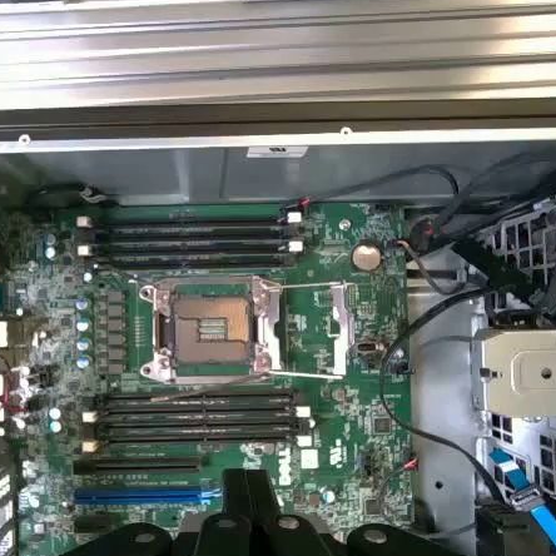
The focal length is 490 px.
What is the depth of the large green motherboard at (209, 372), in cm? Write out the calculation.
Real span ≈ 26.6 cm
Endpoints: (13, 391), (379, 356)
Span in the image = √((379 - 13)² + (391 - 356)²) = 368 px
Depth = focal length · real span / span in the image = 490 · 26.6 / 368 = 35.4 cm
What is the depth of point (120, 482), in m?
0.354
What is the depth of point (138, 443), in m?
0.353
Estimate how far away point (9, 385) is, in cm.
35.2
